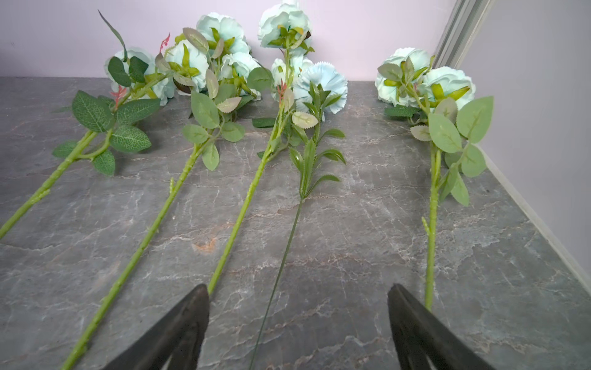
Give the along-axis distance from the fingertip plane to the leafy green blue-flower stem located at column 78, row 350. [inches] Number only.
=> 0.5
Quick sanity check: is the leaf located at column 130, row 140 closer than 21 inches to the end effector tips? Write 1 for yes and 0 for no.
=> 1
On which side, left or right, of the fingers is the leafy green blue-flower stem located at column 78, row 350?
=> left
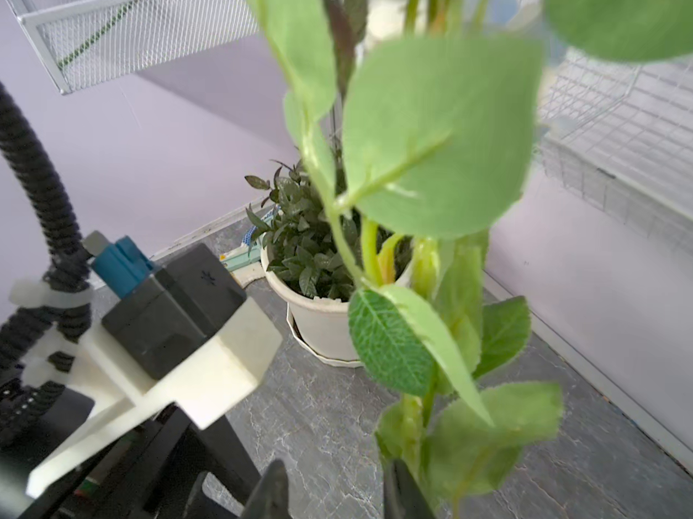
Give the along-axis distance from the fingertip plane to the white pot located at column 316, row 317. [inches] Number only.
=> 9.9
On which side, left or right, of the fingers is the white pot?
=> left
